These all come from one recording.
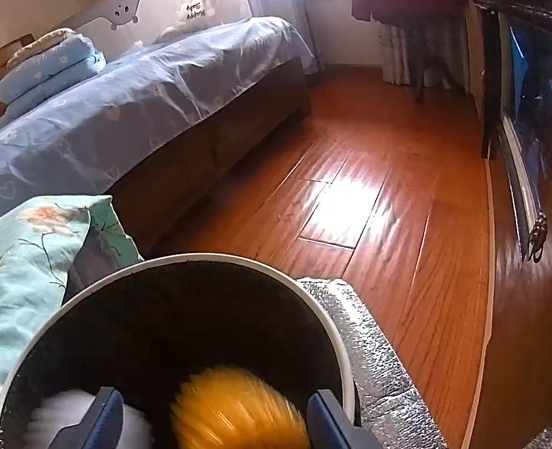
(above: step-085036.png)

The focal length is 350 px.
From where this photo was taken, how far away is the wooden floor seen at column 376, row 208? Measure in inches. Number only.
39.8
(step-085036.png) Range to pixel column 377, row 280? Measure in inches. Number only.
30.9
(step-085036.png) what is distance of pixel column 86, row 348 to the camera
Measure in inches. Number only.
8.0
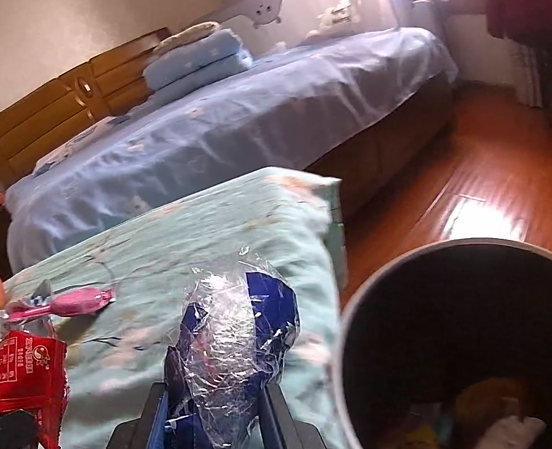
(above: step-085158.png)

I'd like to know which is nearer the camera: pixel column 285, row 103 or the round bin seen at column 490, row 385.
round bin seen at column 490, row 385
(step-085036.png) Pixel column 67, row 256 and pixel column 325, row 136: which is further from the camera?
pixel column 325, row 136
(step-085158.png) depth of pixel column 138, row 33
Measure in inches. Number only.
98.0
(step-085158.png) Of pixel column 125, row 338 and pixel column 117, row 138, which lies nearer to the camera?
pixel column 125, row 338
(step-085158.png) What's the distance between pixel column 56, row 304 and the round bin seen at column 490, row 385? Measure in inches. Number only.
15.8
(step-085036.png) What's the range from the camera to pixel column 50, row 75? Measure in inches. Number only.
53.5
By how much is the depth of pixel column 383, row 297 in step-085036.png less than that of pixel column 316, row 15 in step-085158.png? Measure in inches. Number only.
42.5
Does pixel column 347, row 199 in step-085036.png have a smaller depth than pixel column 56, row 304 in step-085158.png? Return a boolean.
false
